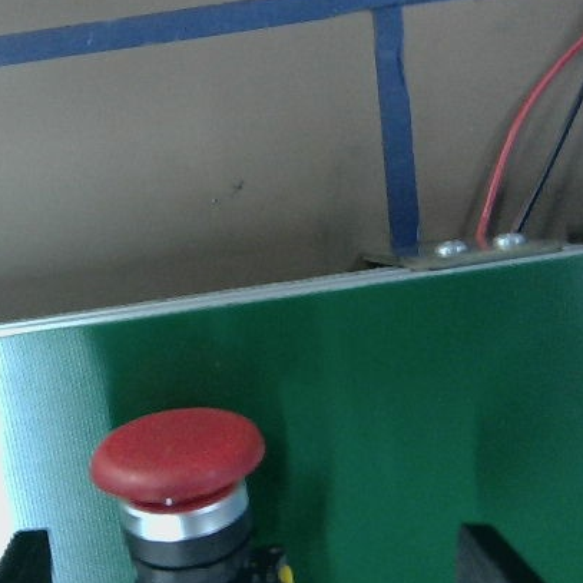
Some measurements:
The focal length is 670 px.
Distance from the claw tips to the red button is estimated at 3 centimetres.
